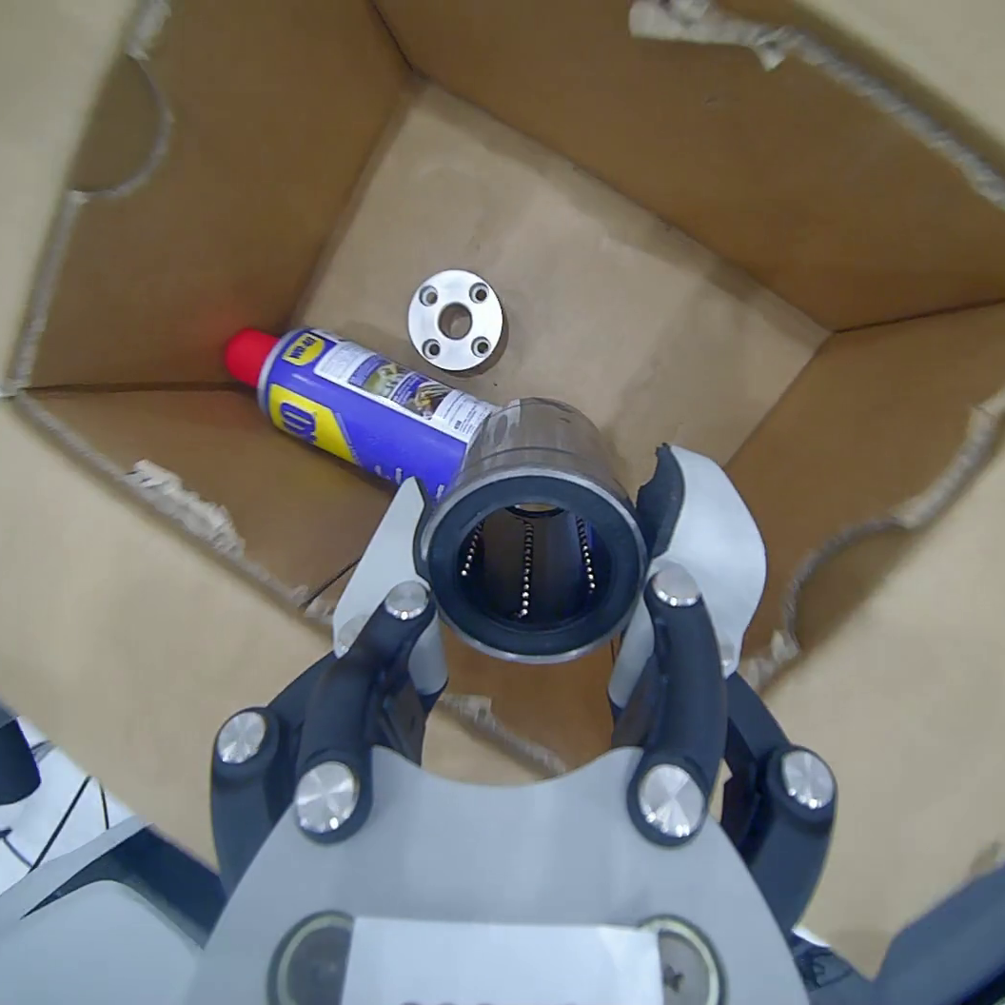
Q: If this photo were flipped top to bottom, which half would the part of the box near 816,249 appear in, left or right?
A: Right
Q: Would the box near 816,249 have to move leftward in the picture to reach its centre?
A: Yes
